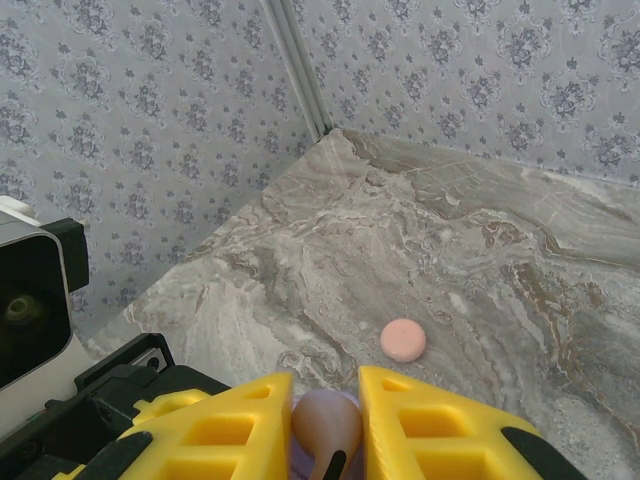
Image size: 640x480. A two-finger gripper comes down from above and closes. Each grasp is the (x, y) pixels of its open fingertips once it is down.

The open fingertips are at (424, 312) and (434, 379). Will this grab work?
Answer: No

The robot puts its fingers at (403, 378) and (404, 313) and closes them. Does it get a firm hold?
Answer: Yes

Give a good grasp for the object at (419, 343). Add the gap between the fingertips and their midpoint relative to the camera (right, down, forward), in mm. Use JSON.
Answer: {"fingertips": [[373, 353], [434, 335]], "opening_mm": 70, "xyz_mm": [92, 116, 434]}

